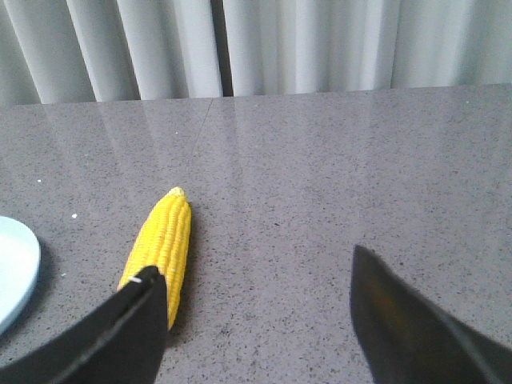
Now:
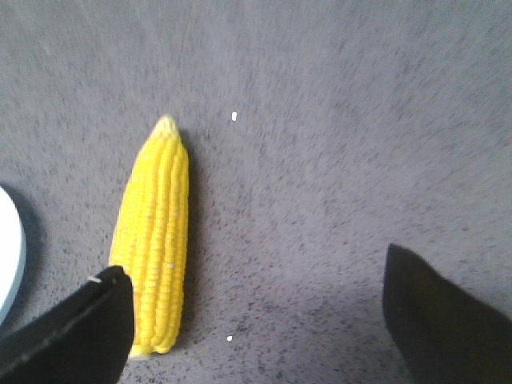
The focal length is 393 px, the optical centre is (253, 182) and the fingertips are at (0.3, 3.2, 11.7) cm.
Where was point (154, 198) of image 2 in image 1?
[165, 227]
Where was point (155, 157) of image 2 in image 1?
[168, 205]
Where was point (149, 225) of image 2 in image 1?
[159, 242]
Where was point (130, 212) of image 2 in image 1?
[145, 235]
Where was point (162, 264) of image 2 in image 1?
[166, 267]
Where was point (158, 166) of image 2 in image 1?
[169, 210]
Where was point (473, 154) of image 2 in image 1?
[406, 218]
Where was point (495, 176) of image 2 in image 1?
[422, 231]
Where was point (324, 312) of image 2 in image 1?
[292, 319]
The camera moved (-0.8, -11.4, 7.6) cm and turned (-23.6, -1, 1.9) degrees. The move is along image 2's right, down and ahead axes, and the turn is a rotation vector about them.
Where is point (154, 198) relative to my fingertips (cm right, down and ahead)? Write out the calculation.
Match in image 1: (165, 227)
Lens distortion: small
Corrected for the turn = (165, 227) rotated by (23.6, 1, -1.9) degrees = (168, 64)
Disparity in y = 64 − 198 = -134 px
Pixels from centre = 64 − 182 = -118 px
Depth = (focal length × move down − pixels from centre × move ahead) / disparity = (393 × (-11.4) − (-118) × 7.6) / (-134) = (-4480.2 − (-896.8)) / (-134) = -3583.4 / (-134) = 26.7 cm
Right of the camera = (x − centre x) × depth / focal length = (154 − 253) × 26.7 / 393 = -6.7 cm
Down from the camera = (y − centre y) × depth / focal length = (198 − 182) × 26.7 / 393 = 1.1 cm
From the fingertips = (right, down, depth) − fingertips = (-6.7, 1.1, 26.7) − (0.3, 3.2, 11.7) = (-7.0, -2.1, 15.0) cm
Would the fingertips close on that exact spot? no
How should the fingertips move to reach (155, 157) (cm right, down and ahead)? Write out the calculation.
Match in image 1: (168, 205)
Lens distortion: small
Corrected for the turn = (168, 205) rotated by (23.6, 1, -1.9) degrees = (168, 40)
Disparity in y = 40 − 157 = -117 px
Pixels from centre = 40 − 182 = -142 px
Depth = (focal length × move down − pixels from centre × move ahead) / disparity = (393 × (-11.4) − (-142) × 7.6) / (-117) = (-4480.2 − (-1079.2)) / (-117) = -3401 / (-117) = 29.1 cm
Right of the camera = (x − centre x) × depth / focal length = (155 − 253) × 29.1 / 393 = -7.3 cm
Down from the camera = (y − centre y) × depth / focal length = (157 − 182) × 29.1 / 393 = -1.9 cm
From the fingertips = (right, down, depth) − fingertips = (-7.3, -1.9, 29.1) − (0.3, 3.2, 11.7) = (-7.6, -5.1, 17.4) cm
Would the fingertips close on that exact spot? no
